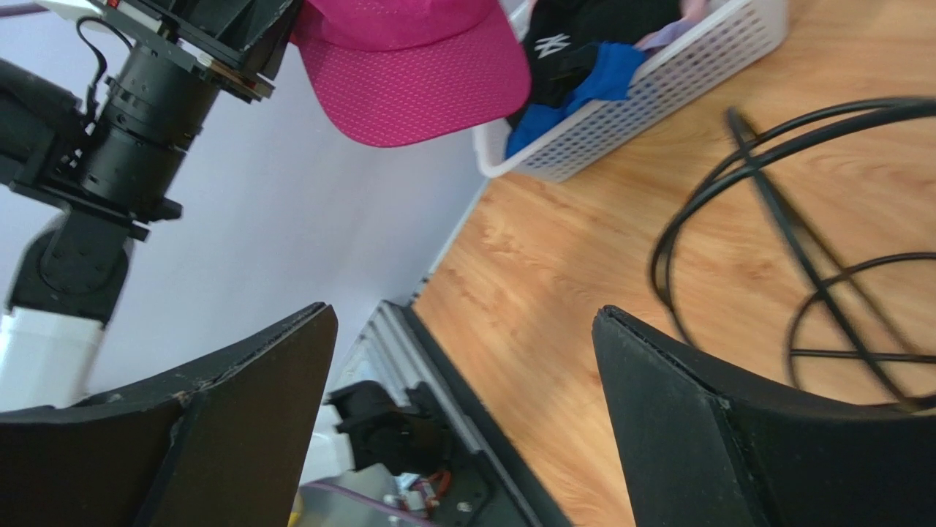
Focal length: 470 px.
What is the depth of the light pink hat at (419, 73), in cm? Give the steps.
True span ≈ 17.4 cm
Opposite edges: (308, 73), (529, 73)
Span in the image = 529 - 308 = 221 px
Depth = focal length * true span / span in the image = 470 * 17.4 / 221 = 37.0 cm
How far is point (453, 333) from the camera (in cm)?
65.8
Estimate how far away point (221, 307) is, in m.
0.71
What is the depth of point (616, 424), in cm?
12.6
